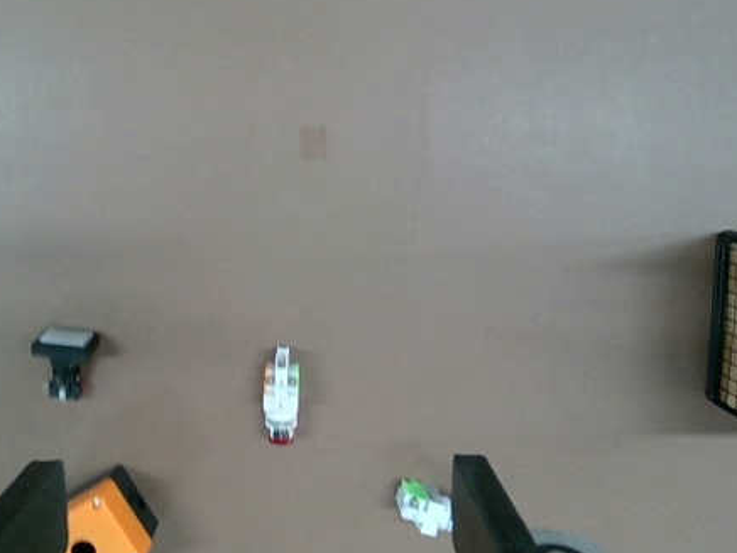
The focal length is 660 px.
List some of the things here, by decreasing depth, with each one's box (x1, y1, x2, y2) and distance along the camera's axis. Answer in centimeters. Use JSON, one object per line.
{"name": "black plastic part", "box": [110, 465, 159, 538], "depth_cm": 59.6}
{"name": "white toy car", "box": [396, 479, 453, 536], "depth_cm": 57.4}
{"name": "white toy car", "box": [264, 345, 299, 445], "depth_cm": 56.7}
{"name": "black plastic part", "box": [30, 331, 100, 401], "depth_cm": 56.7}

